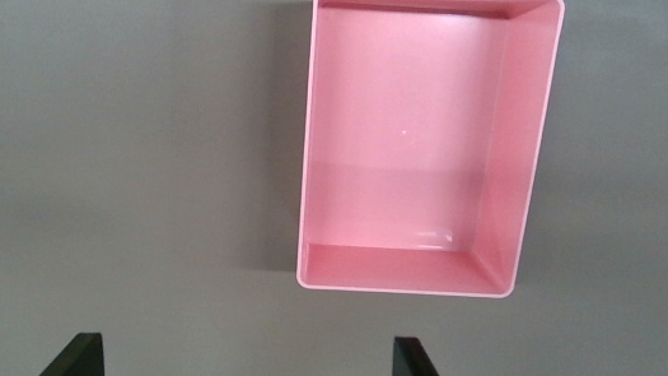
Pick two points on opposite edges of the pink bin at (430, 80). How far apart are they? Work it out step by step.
True size: about 25.6 cm
Opposite edges: (305, 133), (539, 148)
Size in the image = sqrt((539 - 305)^2 + (148 - 133)^2) = 234 px
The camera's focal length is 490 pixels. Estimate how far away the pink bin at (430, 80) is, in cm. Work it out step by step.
Distance = focal length * true size / size in the image = 490 * 25.6 / 234 = 53.6 cm
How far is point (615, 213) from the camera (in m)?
0.617
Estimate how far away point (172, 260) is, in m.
0.647
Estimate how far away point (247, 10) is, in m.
0.567
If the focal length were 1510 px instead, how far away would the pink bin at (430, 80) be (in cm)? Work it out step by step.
Distance = focal length * true size / size in the image = 1510 * 25.6 / 234 = 165.2 cm
